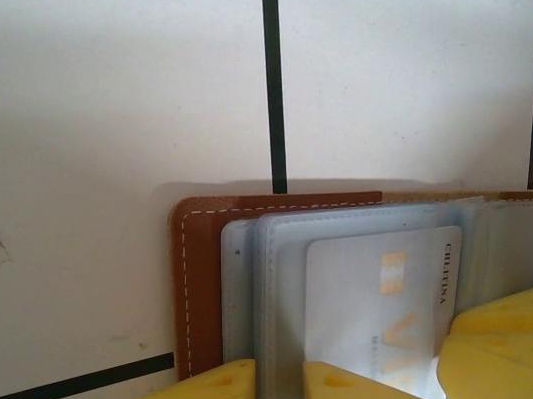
Work out how far the gripper fingertips are from the brown stitched cover at [199, 218]. Report lengths in centimetres. Tell me briefly.
Answer: It's 4.2 cm.
sideways move needed to align with the pale credit card at [379, 290]? Report lengths in centimetres. Tell me briefly.
Answer: It's 2.6 cm to the right.
What's the camera depth reading for the pale credit card at [379, 290]? Report lengths in centimetres. Tell me briefly.
Answer: The depth is 10.1 cm.
